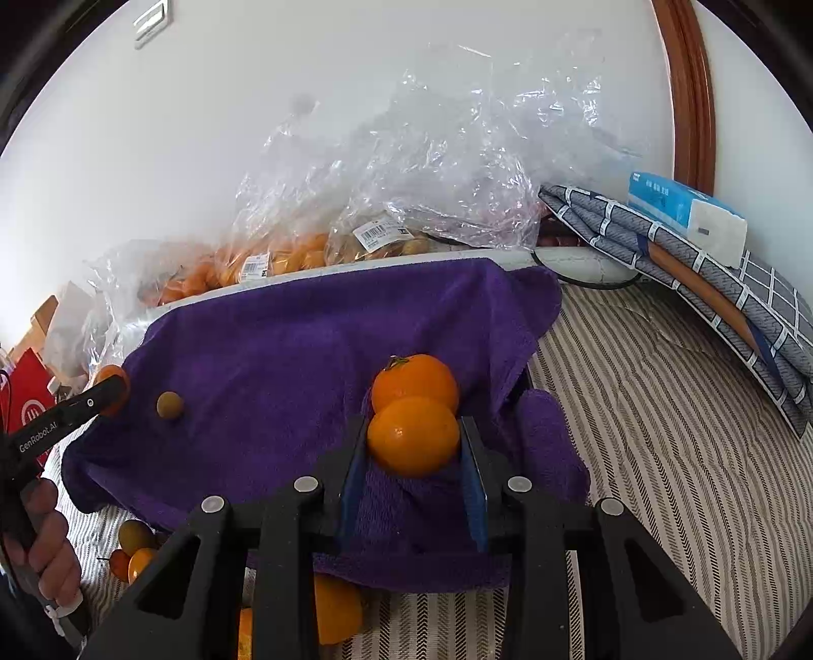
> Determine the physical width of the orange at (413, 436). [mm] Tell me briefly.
About 31mm, judging by the image.
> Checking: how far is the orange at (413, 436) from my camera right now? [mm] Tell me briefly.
It's 98mm away.
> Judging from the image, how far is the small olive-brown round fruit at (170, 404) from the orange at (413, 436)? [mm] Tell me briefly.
It comes to 206mm.
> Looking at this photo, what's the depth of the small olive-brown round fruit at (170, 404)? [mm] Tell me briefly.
The depth is 185mm.
